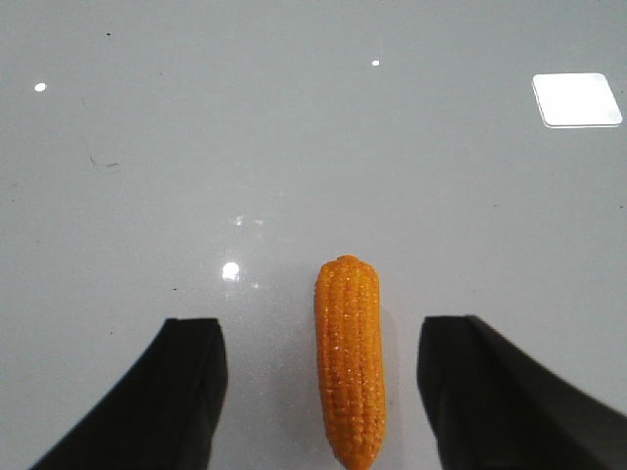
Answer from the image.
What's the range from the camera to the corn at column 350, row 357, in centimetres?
The corn at column 350, row 357 is at a depth of 30.0 cm.
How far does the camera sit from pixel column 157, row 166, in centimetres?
Pixel column 157, row 166 is at a depth of 46.4 cm.
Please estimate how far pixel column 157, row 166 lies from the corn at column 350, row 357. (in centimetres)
From pixel column 157, row 166 to the corn at column 350, row 357 it is 27.4 cm.
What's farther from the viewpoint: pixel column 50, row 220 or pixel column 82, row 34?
Of pixel column 50, row 220 and pixel column 82, row 34, the more distant from the viewpoint is pixel column 82, row 34.
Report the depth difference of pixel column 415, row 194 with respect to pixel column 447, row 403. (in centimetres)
The difference in camera distance, pixel column 415, row 194 minus pixel column 447, row 403, is 33.2 cm.
